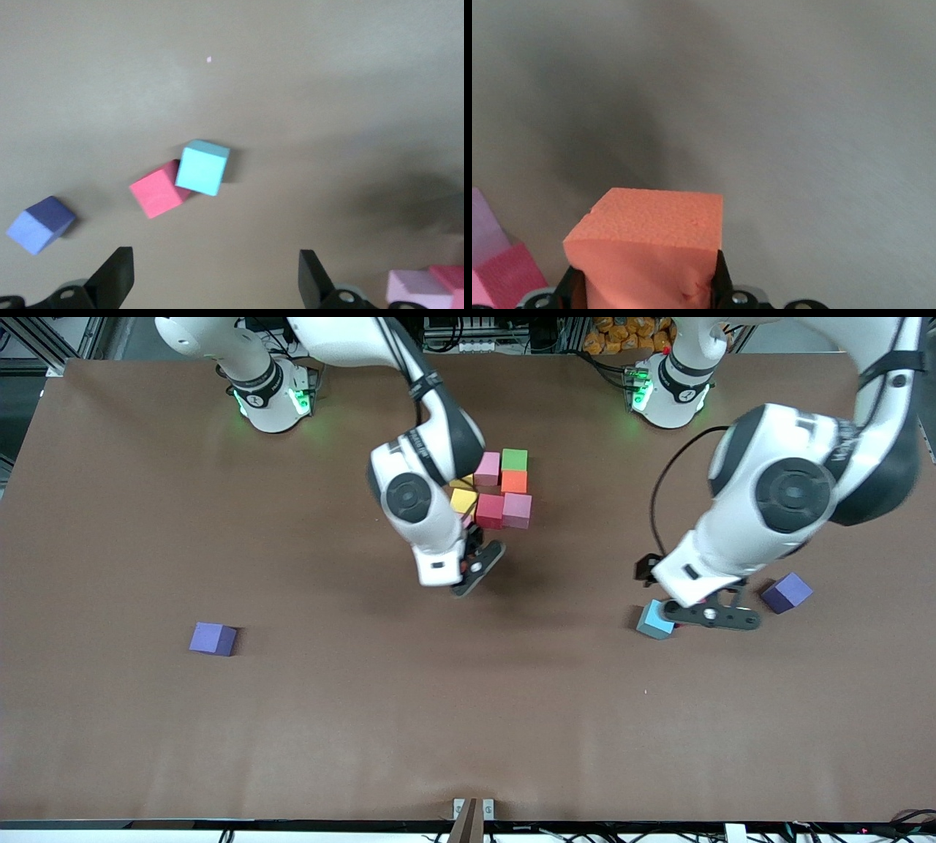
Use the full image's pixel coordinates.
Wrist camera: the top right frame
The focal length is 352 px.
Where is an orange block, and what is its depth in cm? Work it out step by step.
Pixel: (648, 232)
Edge pixels: (584, 271), (714, 271)
Apparent size = 714 − 584 = 130 px
Real size ≈ 5.1 cm
Depth = focal length × real size / apparent size = 352 × 5.1 / 130 = 13.8 cm
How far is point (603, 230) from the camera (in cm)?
13.5
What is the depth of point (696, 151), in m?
0.275
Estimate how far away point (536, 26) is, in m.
0.297
